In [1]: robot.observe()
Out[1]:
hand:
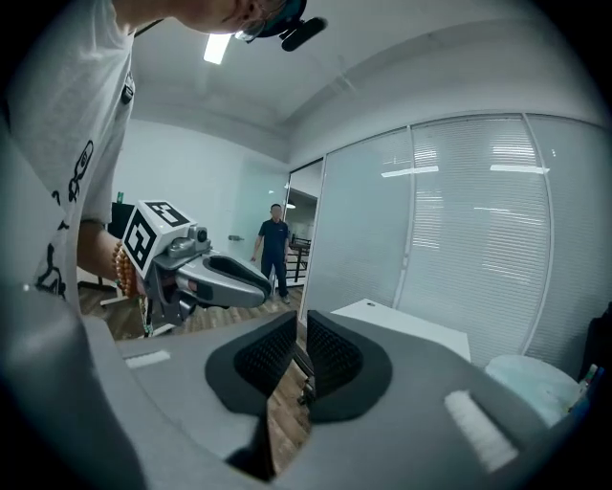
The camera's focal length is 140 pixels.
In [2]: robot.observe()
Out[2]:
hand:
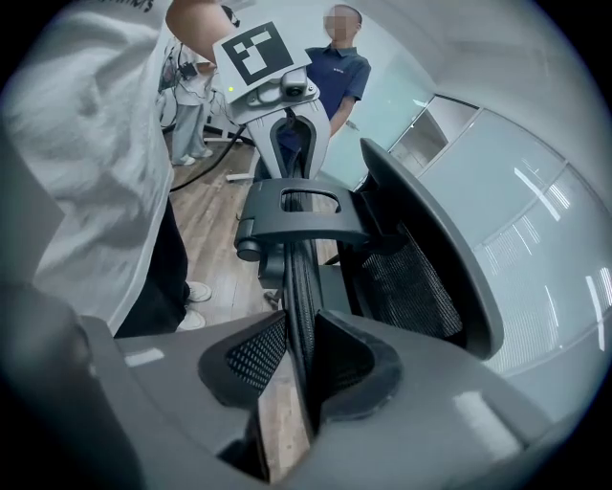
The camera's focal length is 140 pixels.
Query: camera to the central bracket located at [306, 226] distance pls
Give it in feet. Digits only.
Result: 0.4
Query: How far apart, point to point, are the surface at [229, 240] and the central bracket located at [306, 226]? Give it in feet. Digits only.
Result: 4.2
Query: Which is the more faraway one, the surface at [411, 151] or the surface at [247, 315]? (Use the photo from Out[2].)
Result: surface at [411, 151]
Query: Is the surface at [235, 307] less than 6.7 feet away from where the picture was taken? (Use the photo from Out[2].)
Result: yes
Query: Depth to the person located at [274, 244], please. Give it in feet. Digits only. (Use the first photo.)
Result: 8.1
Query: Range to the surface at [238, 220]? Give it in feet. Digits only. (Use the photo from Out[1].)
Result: 7.9
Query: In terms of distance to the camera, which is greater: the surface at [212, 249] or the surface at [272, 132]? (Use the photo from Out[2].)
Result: surface at [212, 249]
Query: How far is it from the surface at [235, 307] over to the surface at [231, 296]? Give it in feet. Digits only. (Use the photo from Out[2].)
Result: 0.3
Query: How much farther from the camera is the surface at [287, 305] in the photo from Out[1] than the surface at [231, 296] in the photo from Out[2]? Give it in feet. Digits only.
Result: 5.0
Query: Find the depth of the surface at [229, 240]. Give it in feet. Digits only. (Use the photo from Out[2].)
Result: 4.0
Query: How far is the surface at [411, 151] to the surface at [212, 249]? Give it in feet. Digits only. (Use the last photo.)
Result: 12.5
